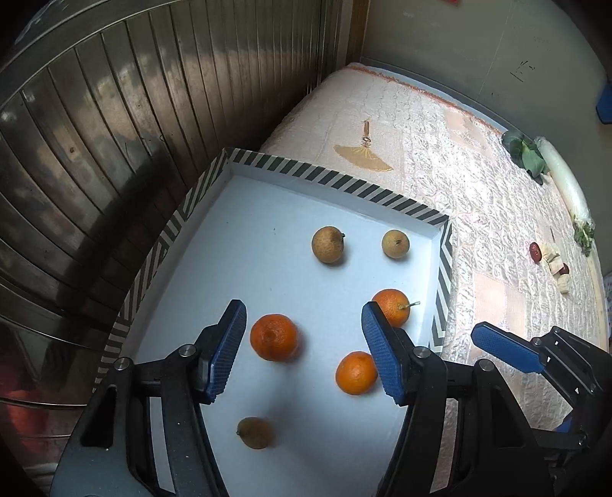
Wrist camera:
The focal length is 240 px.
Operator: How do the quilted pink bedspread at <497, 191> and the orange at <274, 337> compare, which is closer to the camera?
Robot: The orange.
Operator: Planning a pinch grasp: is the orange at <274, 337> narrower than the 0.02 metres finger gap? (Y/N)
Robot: N.
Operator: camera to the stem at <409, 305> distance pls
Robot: 15.6 centimetres.
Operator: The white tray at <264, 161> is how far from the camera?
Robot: 20.6 centimetres.
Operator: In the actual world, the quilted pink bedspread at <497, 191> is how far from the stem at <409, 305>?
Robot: 27.2 centimetres.
